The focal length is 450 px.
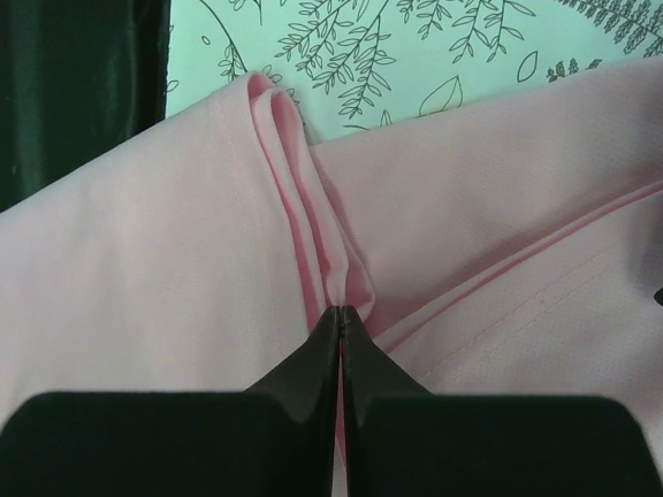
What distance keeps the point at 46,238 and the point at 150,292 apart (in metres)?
0.058

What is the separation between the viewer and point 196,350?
17.8cm

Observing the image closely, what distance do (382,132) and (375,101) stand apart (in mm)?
11

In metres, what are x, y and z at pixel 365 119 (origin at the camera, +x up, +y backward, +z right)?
(0.044, -0.154, 0.012)

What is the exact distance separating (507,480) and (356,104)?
140mm

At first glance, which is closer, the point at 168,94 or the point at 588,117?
the point at 588,117

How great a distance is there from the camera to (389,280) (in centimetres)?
15.5

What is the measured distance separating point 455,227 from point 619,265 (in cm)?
4.9

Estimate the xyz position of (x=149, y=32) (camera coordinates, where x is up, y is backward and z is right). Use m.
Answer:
(0.084, -0.178, -0.071)

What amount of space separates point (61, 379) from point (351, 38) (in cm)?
19.4

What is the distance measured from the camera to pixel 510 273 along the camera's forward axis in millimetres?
140

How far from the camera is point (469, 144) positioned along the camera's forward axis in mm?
142

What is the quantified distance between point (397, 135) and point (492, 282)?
0.187ft

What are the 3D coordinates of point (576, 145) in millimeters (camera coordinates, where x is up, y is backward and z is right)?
(30, -131, 72)

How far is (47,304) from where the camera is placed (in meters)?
0.205

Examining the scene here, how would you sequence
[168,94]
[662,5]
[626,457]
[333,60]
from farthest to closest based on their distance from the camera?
[168,94] > [333,60] > [662,5] > [626,457]

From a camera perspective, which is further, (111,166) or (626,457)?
(111,166)

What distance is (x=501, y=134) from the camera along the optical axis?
0.138 m

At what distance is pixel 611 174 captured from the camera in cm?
12.8

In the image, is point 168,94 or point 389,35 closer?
point 389,35

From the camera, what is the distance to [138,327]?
0.188 meters

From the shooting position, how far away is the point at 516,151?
137 millimetres

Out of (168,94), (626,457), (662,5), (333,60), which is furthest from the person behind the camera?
(168,94)
